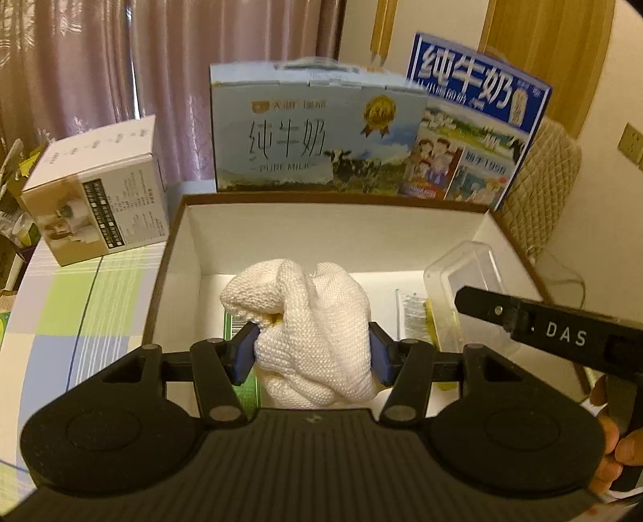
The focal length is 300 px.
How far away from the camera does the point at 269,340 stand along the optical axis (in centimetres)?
12.8

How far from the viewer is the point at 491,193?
0.451m

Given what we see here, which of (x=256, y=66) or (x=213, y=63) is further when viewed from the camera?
(x=213, y=63)

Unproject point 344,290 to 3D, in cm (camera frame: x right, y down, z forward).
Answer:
(1.4, 1.6, 14.4)

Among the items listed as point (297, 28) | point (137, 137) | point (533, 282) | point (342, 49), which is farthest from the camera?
point (342, 49)

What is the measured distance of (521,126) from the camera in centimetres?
35.4

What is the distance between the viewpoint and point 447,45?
320mm

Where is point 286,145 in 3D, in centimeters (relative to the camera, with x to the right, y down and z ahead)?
(-3.3, -12.9, 33.4)

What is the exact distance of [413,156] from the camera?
46.0 cm

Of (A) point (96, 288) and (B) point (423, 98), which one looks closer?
(A) point (96, 288)

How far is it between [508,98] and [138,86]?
3.960 feet

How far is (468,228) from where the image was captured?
0.335m

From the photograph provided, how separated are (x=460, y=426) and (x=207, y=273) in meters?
0.324

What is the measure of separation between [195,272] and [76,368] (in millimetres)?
180

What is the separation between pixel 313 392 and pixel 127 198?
1.005 ft

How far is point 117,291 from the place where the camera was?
12.02 inches

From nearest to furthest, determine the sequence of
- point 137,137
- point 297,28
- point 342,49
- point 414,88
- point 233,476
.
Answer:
1. point 233,476
2. point 137,137
3. point 414,88
4. point 297,28
5. point 342,49

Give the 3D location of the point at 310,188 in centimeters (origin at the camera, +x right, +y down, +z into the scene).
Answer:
(-0.7, -9.1, 39.2)

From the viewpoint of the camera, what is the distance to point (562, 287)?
734 mm

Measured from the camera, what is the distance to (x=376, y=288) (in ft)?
1.175

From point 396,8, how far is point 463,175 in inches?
21.17

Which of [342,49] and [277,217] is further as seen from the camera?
[342,49]

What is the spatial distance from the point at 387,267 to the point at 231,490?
0.347 m
